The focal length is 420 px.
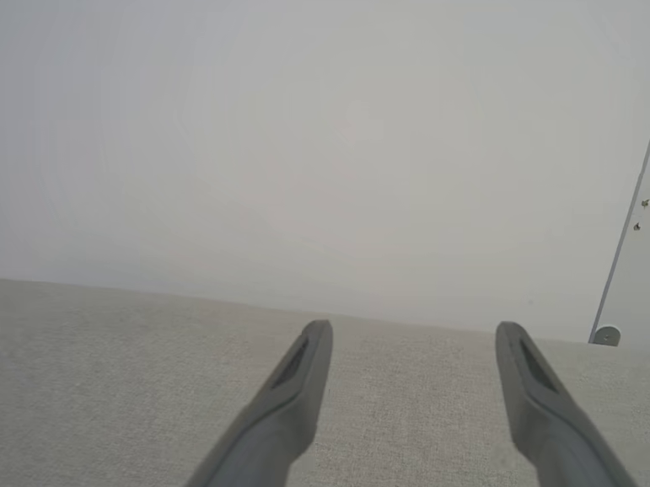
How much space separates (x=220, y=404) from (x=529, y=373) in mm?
291

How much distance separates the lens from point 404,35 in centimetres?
51.8

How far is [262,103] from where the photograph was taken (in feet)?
1.967

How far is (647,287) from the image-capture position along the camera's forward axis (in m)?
0.543

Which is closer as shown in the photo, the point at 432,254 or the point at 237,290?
the point at 432,254

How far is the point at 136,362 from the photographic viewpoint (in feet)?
1.269

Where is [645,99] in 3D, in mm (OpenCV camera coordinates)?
(396, -183, 459)

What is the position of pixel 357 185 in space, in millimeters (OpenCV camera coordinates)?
(46, -82, 605)

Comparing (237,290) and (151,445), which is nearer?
(151,445)

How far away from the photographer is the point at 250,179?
2.116 ft

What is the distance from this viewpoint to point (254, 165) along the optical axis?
635mm

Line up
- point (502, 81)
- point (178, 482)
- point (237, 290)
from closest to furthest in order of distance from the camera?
point (178, 482) → point (502, 81) → point (237, 290)

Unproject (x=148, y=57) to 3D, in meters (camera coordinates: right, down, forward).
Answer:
(-0.233, -0.250, 0.621)

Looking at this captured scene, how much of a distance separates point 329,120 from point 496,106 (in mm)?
224

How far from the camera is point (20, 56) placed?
0.674 meters

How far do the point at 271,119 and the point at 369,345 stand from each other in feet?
1.166

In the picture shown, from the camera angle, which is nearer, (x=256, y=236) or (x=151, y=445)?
(x=151, y=445)

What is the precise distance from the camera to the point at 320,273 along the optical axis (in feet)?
2.206

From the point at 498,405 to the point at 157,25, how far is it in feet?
2.028

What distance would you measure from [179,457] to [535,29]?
22.02 inches

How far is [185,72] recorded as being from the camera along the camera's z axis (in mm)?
614

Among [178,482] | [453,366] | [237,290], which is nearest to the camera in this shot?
[178,482]

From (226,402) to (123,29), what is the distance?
530 mm
